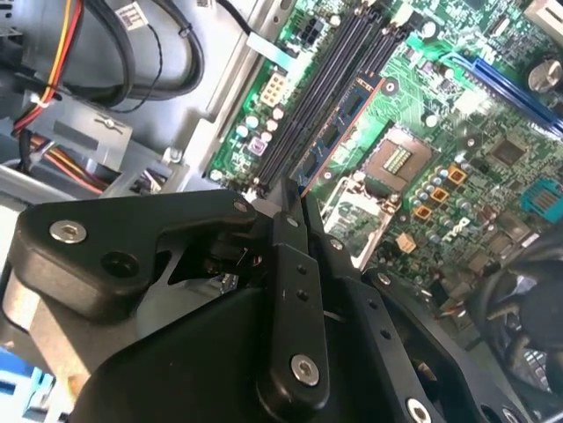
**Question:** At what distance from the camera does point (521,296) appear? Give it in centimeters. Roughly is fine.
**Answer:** 23

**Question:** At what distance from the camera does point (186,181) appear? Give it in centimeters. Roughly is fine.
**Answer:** 27

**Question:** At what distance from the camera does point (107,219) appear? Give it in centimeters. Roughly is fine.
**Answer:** 8

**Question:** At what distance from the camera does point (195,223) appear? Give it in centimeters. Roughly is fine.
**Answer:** 9

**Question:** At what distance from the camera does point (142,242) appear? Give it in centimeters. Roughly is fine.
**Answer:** 8

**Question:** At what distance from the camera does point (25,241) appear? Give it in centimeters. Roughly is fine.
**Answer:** 6

